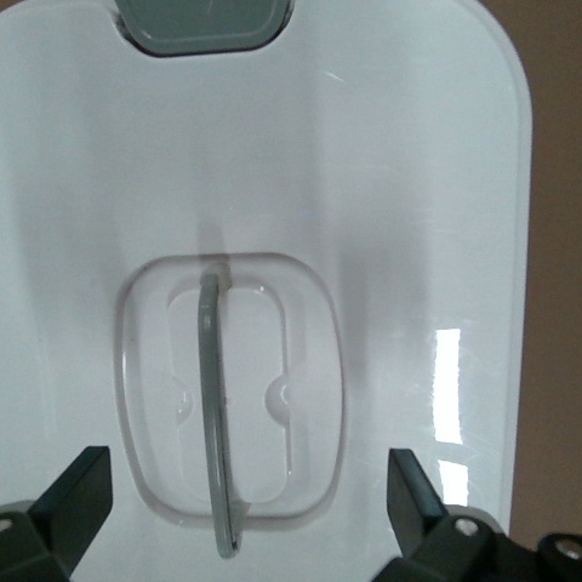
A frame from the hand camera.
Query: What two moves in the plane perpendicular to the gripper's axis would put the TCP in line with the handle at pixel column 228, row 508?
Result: Left 0.5 inches, down 1.4 inches.
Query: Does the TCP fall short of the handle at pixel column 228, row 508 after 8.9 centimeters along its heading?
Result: Nope.
